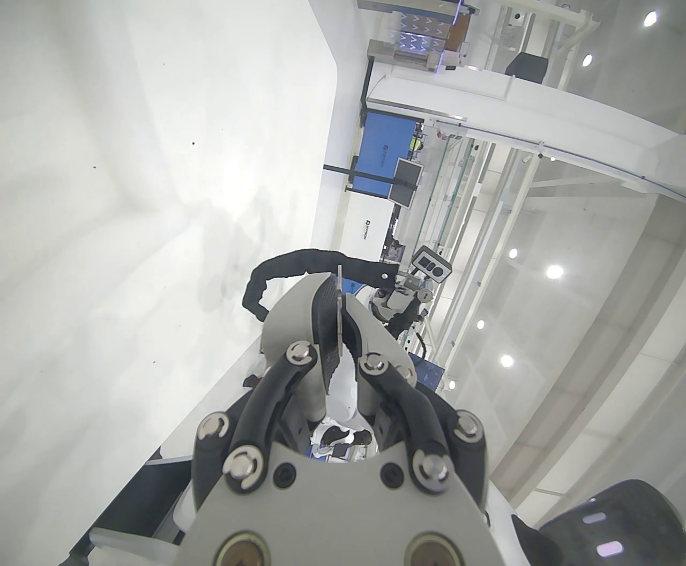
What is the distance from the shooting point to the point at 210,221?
303 millimetres

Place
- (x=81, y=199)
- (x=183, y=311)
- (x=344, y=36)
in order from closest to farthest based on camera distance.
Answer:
1. (x=81, y=199)
2. (x=183, y=311)
3. (x=344, y=36)

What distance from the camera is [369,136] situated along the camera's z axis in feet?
12.43

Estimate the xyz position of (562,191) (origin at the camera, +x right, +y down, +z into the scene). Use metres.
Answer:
(3.409, -1.552, 3.693)

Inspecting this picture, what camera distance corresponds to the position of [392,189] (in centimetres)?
238.4

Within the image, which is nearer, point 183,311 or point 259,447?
point 259,447

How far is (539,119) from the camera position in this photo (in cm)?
298.7

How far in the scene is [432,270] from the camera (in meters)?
0.45

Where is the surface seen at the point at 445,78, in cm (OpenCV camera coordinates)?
(143.3, -286.6, 325.4)

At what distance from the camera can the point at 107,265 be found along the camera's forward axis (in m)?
0.19

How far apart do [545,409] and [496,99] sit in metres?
4.31

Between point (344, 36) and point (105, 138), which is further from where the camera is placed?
point (344, 36)

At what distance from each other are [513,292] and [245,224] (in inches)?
195.28

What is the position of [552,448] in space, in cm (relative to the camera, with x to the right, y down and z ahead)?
(313.4, 225.6, 349.3)

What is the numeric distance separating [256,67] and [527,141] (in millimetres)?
4102

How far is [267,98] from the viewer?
351 mm

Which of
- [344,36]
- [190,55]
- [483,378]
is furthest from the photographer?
[483,378]

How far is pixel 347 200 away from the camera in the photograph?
415.9 cm

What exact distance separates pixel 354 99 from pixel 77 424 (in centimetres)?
434.0

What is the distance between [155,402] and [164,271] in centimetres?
15.3

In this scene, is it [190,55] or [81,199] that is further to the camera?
[190,55]

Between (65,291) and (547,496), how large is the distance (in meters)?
5.69

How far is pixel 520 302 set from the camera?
13.503 feet
